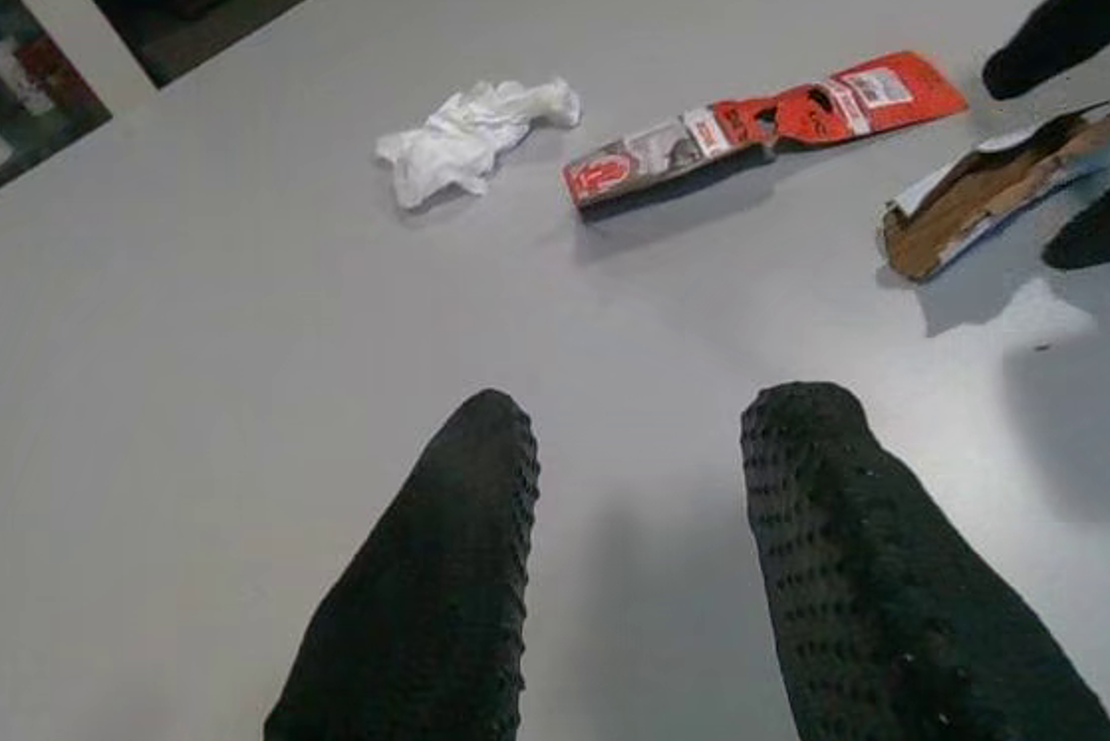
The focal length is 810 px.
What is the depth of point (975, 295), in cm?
25.6
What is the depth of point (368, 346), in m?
0.320
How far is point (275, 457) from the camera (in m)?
0.292
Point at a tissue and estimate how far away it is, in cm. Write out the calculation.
Location: (469, 136)
Edges: (394, 187), (569, 85)
Size in pixels = √((569 − 394)² + (187 − 85)²) = 203 px
True size ≈ 9.5 cm
Depth = focal length × true size / size in pixels = 810 × 9.5 / 203 = 37.9 cm
